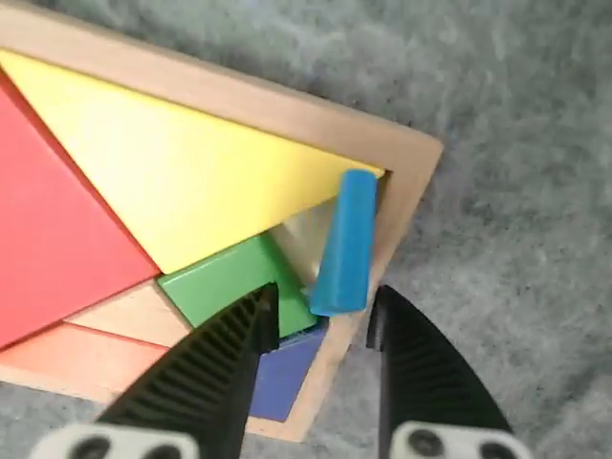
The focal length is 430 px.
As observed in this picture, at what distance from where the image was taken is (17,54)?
0.101 metres

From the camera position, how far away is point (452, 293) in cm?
14.3

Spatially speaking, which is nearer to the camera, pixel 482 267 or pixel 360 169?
pixel 360 169

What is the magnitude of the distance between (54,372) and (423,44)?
154 mm

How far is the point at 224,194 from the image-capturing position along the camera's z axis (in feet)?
0.383

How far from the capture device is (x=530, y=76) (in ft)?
0.362

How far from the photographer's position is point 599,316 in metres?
0.144

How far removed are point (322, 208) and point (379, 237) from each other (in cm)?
1.8

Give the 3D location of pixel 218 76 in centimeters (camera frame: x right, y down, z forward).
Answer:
(-1.9, -3.5, 10.3)

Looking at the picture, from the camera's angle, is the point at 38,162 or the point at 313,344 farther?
the point at 313,344

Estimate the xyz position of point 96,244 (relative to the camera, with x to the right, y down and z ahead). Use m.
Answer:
(-0.057, 0.006, 0.122)

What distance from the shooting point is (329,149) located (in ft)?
0.364

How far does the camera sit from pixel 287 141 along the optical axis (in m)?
0.109

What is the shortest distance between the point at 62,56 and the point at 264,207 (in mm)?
60

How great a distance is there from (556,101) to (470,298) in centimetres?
6.5

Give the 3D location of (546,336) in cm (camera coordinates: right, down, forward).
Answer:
(8.4, 3.8, 14.9)

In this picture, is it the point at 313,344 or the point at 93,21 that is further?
the point at 313,344

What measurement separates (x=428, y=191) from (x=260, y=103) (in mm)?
55

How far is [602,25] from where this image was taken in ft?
0.341

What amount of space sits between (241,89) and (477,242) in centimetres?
8.3

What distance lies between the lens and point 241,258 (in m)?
0.124
